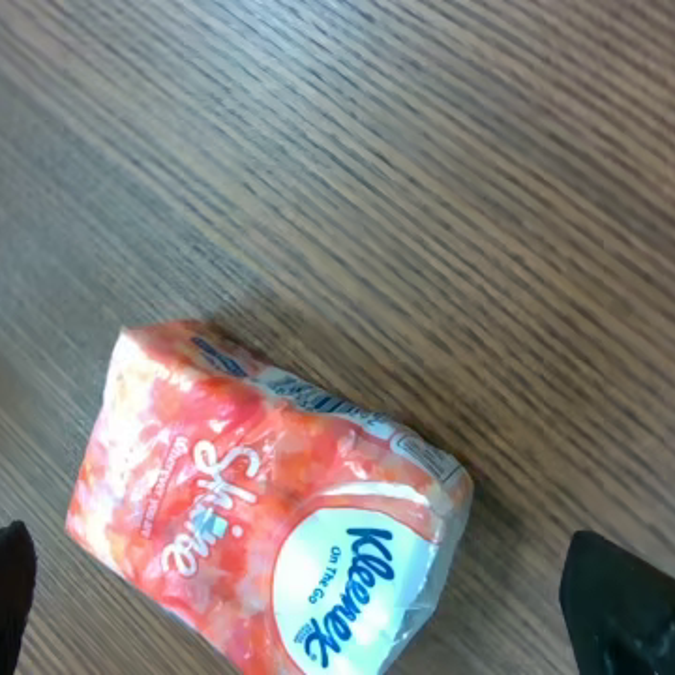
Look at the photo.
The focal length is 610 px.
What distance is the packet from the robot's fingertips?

About 0.8 inches

